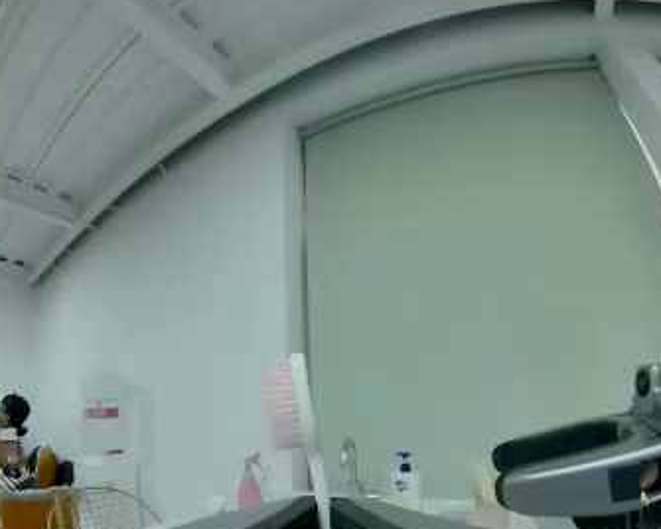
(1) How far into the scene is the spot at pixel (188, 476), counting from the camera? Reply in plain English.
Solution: In camera coordinates, the spot at pixel (188, 476) has a depth of 1081 mm.
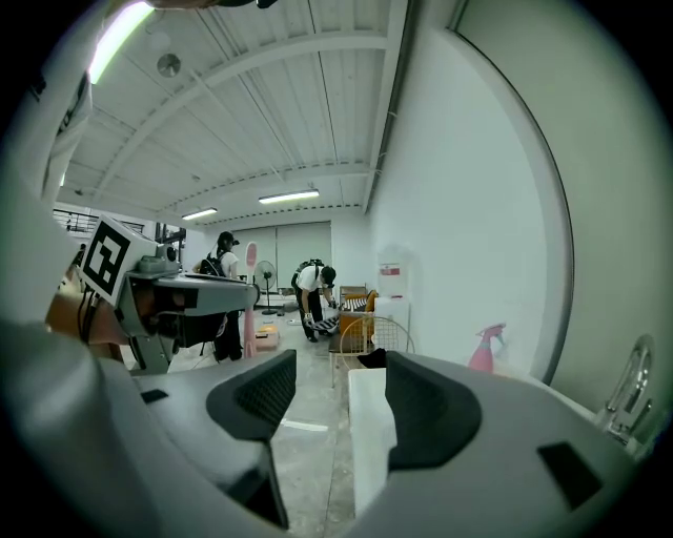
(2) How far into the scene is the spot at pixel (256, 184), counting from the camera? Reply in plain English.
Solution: In camera coordinates, the spot at pixel (256, 184) has a depth of 2522 mm.
